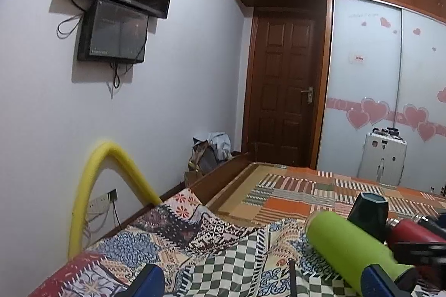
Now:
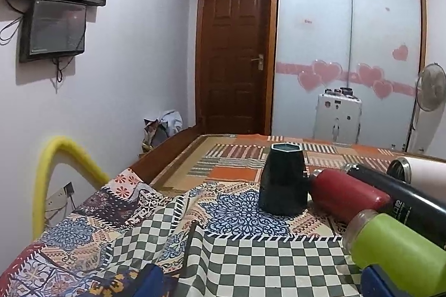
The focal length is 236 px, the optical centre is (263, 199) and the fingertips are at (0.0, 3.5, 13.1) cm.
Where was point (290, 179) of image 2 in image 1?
[375, 229]
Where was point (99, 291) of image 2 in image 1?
out of view
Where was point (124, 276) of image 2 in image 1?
out of view
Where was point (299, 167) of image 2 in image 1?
[384, 218]
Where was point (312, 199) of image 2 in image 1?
[388, 246]
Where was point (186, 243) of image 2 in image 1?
[290, 282]
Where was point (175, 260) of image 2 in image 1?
out of view
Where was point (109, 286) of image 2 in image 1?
out of view
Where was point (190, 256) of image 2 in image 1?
[299, 295]
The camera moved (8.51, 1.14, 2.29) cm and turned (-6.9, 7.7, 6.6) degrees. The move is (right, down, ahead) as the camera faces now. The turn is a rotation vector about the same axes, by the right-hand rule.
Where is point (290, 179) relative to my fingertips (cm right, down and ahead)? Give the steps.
Same point in image 1: (375, 229)
Lens distortion: too large to triangulate
Depth ≈ 31.0 cm
Right of the camera = (x − centre x) × depth / focal length = (290 − 263) × 31.0 / 236 = 3.5 cm
Down from the camera = (y − centre y) × depth / focal length = (179 − 199) × 31.0 / 236 = -2.6 cm
Offset = (right, down, depth) − fingertips = (3.5, -2.6, 31.0) − (0.0, 3.5, 13.1) = (3.5, -6.1, 17.9) cm
Between the fingers? no
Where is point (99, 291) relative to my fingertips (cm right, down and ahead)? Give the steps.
Same point in image 1: out of view, so can't triangulate
Depth ≈ 14.5 cm
Right of the camera ≈ -13.2 cm
Down from the camera ≈ 7.4 cm
Offset = (right, down, depth) − fingertips = (-13.2, 7.4, 14.5) − (0.0, 3.5, 13.1) = (-13.2, 3.9, 1.4) cm
Between the fingers? no
